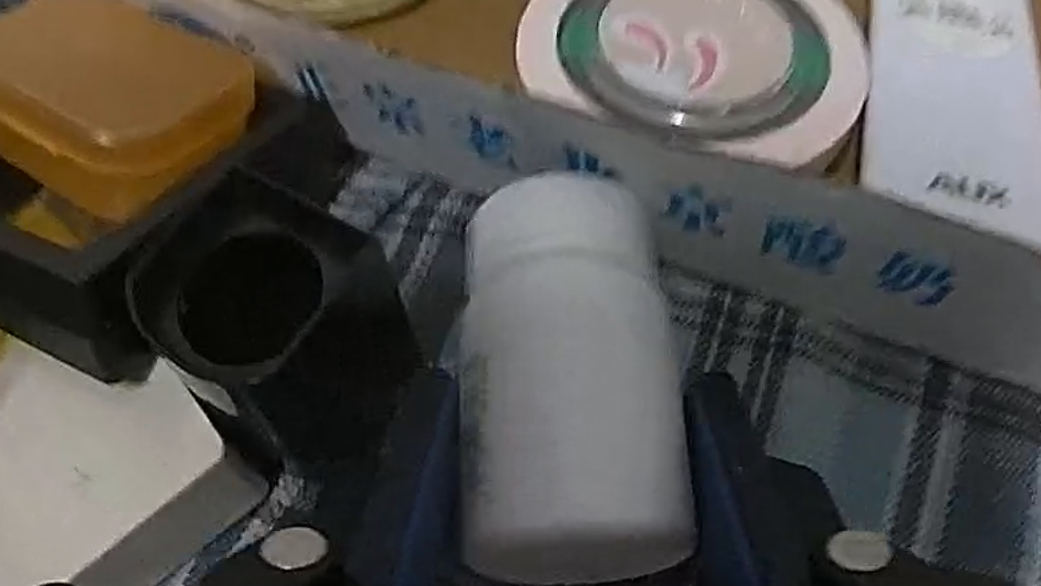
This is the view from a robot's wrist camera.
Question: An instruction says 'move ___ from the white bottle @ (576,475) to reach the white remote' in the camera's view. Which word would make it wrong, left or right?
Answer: left

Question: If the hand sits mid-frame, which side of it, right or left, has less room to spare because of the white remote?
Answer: right

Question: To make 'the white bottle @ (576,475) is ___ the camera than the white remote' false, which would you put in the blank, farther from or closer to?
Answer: farther from

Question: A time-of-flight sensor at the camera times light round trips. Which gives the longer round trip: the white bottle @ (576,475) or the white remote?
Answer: the white remote

